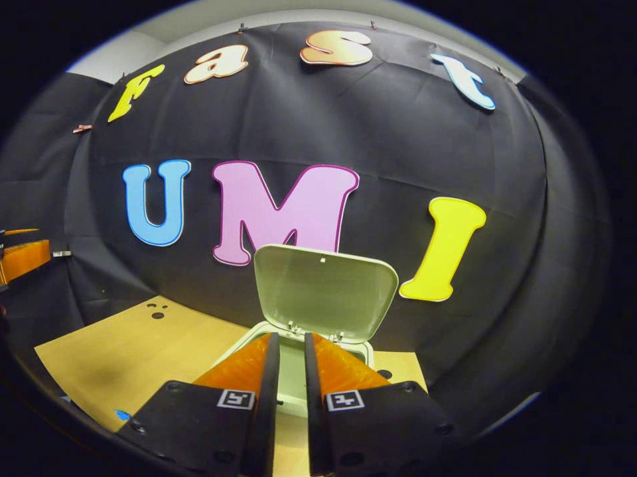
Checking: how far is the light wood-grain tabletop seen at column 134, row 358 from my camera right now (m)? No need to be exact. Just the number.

0.34

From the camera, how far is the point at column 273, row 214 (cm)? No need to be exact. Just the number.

48

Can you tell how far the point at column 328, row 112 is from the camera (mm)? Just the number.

404

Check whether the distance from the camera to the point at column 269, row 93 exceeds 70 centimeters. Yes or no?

No

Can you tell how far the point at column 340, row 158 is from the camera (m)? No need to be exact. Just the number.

0.43

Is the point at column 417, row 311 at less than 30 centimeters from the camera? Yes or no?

No

